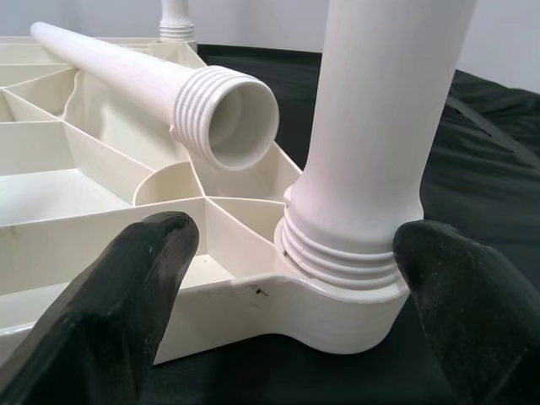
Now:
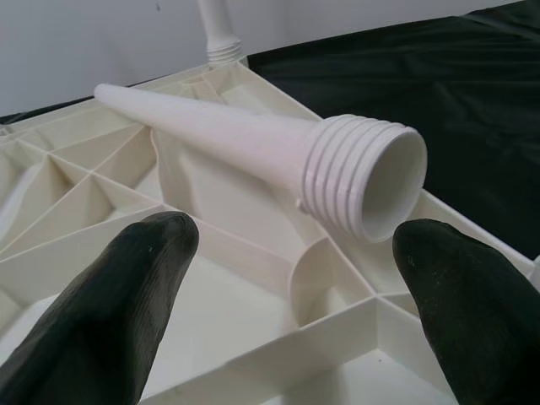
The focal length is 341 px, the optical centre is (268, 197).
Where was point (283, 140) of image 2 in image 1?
[171, 78]
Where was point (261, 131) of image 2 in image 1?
[160, 71]
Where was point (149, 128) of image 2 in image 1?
[77, 69]
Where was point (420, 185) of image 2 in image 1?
[272, 137]
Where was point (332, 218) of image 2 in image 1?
[189, 136]
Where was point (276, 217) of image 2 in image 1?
[168, 161]
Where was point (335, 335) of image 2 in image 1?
hidden
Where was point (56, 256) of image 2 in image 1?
out of view
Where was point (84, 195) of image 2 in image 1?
out of view
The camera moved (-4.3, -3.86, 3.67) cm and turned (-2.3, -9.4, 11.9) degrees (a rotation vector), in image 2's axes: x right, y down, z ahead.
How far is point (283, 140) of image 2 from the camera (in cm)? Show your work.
In image 1: (171, 78)
Lens distortion: small
Without the rotation = (171, 78) rotated by (2.3, 9.4, -11.9) degrees = (205, 84)
Disparity in x = 205 - 283 = -78 px
Pixels from centre = 205 - 268 = -63 px
Depth = (focal length * move right - pixels from centre * move ahead) / disparity = (341 * (-4.3) - (-63) * 3.67) / (-78) = (-1466.3 - (-231.21)) / (-78) = -1235.09 / (-78) = 15.8 cm
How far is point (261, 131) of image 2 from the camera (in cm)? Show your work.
In image 1: (160, 71)
Lens distortion: small
Without the rotation = (160, 71) rotated by (2.3, 9.4, -11.9) degrees = (194, 80)
Disparity in x = 194 - 261 = -67 px
Pixels from centre = 194 - 268 = -74 px
Depth = (focal length * move right - pixels from centre * move ahead) / disparity = (341 * (-4.3) - (-74) * 3.67) / (-67) = (-1466.3 - (-271.58)) / (-67) = -1194.72 / (-67) = 17.8 cm
